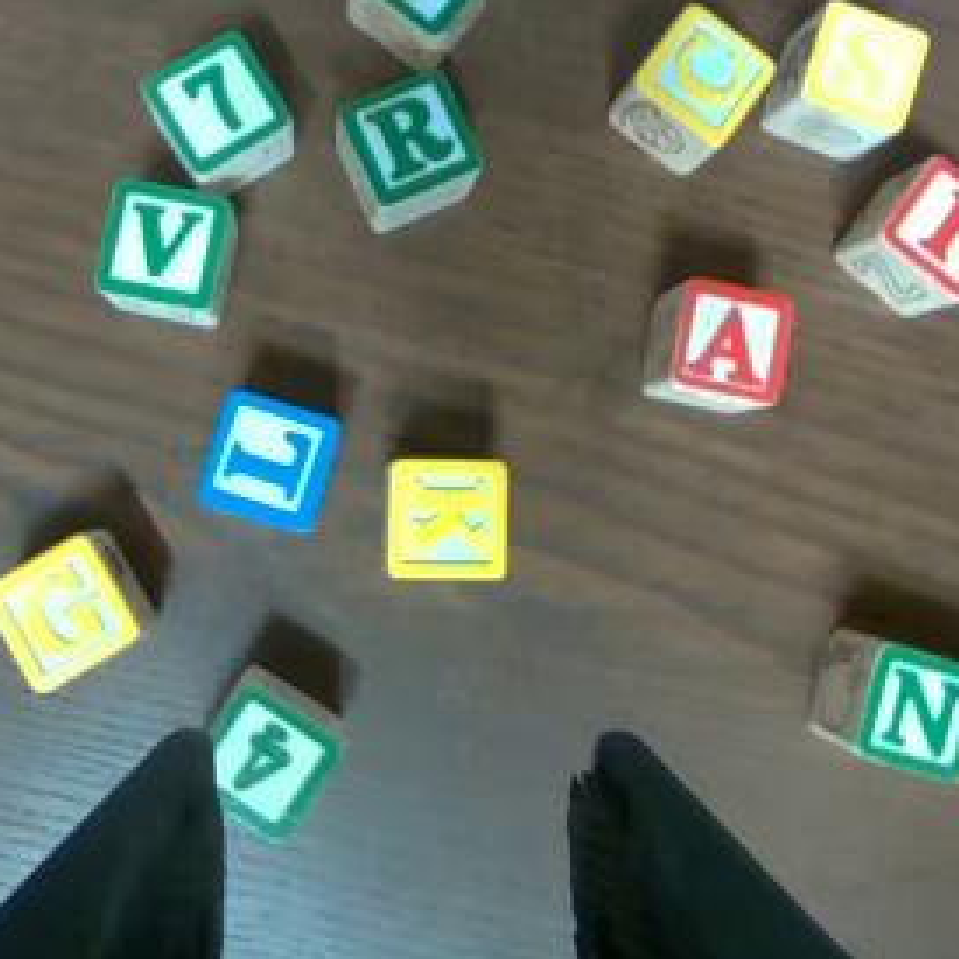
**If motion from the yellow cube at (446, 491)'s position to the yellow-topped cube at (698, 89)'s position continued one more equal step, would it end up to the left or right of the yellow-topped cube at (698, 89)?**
right

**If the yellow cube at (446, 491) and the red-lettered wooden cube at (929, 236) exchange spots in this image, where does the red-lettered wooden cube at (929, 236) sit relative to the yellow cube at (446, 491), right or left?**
left

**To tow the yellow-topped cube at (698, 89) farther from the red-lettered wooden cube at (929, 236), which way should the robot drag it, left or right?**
left

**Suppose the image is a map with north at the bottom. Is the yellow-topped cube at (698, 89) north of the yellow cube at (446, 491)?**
no

